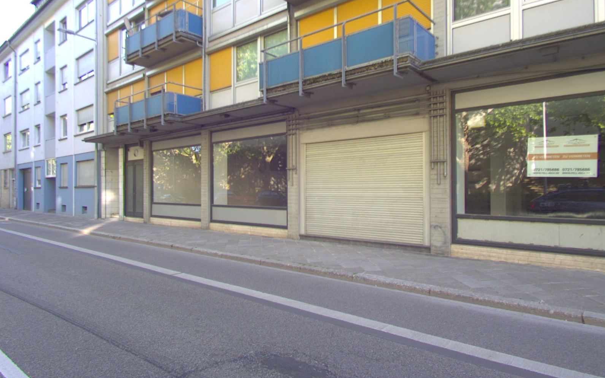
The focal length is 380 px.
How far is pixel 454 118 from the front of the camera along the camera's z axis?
8.04 metres

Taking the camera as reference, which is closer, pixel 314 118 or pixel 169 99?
pixel 314 118

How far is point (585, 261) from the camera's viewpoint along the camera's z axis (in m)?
6.71

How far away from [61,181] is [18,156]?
922 cm

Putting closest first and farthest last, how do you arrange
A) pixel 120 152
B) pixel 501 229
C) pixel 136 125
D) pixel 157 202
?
1. pixel 501 229
2. pixel 136 125
3. pixel 157 202
4. pixel 120 152

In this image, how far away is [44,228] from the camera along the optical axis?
1614cm

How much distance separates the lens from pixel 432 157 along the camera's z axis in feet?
26.8

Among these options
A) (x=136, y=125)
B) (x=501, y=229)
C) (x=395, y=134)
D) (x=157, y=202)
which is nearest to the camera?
(x=501, y=229)

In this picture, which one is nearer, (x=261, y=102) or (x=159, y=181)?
(x=261, y=102)

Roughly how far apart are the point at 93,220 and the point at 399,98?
15812mm

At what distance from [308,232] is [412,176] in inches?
126

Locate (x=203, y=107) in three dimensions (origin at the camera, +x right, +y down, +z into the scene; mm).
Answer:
(-3407, -2754, 12897)

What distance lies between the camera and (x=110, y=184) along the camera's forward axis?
18.1 meters

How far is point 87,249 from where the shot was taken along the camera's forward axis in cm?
993

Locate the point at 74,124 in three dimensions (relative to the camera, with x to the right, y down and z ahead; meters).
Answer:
(-12.59, -3.46, 20.25)

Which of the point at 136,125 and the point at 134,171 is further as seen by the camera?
the point at 134,171

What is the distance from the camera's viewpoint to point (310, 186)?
1031 centimetres

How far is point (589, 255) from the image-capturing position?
6.65 meters

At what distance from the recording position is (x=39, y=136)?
2505cm

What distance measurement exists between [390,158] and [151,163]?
416 inches

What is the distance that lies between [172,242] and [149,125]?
4.47 m

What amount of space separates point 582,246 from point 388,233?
11.5 feet

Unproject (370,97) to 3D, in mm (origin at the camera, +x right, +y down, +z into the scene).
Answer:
(1602, -2105, 9050)
